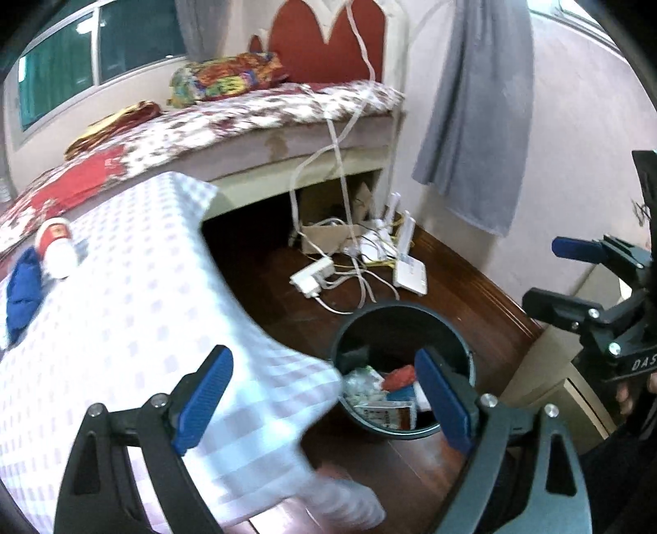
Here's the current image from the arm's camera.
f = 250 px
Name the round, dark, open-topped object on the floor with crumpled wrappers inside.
A trash bin
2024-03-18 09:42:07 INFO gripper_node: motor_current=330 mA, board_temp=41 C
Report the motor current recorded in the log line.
The motor current was 330 mA.
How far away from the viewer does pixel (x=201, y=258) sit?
Approximately 22.6 centimetres.
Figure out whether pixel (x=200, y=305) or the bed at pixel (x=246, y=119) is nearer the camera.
It looks like pixel (x=200, y=305) is nearer.
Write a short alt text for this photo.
A bedroom corner with a bed, a checked cloth and an open trash bin, seen between gripper jaws.
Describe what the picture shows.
Black and blue gripper jaws frame a room with a checked cloth-covered surface, a bin of rubbish, white cables and networking gear on a dark wood floor, and a bed with a floral cover beneath a window.
